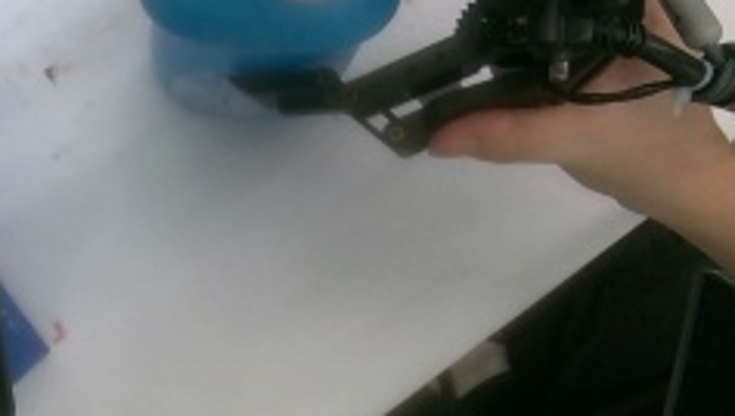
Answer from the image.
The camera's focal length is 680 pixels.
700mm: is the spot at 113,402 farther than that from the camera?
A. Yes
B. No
B.
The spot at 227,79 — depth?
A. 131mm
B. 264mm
B.
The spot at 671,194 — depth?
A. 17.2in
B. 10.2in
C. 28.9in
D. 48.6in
B.
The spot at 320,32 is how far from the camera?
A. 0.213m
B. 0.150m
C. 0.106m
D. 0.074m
A.
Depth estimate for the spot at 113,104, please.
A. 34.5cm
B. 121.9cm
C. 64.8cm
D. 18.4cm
A.
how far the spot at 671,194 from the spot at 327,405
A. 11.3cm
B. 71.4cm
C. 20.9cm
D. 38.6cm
C.
